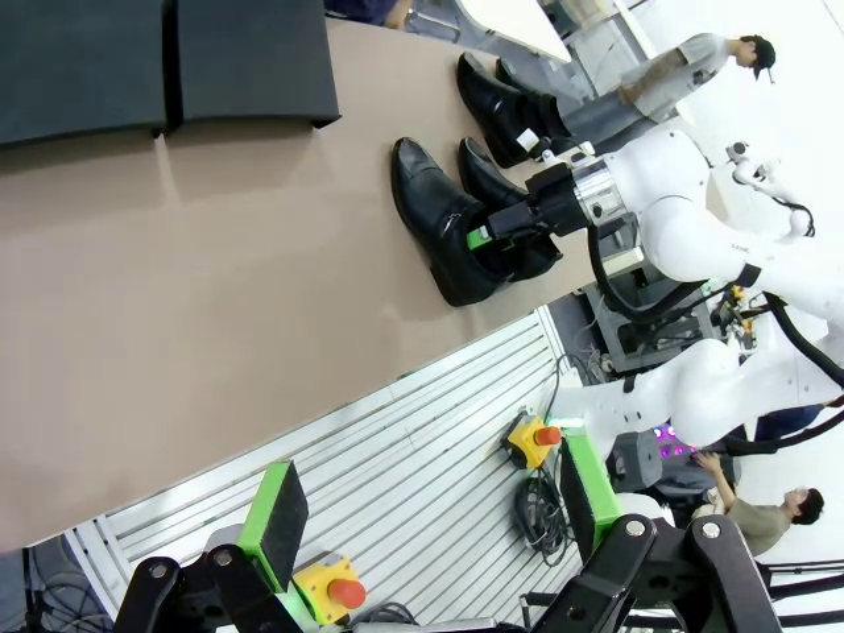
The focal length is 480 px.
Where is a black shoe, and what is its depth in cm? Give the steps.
Location: (438, 211)
Edge pixels: (413, 234), (477, 200)
Size in pixels = sqrt((477 - 413)^2 + (234 - 200)^2) = 72 px
Physical size ≈ 10.4 cm
Depth = focal length * physical size / size in pixels = 480 * 10.4 / 72 = 69.3 cm
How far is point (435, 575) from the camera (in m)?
0.728
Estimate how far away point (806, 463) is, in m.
2.507
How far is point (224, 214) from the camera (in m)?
0.499
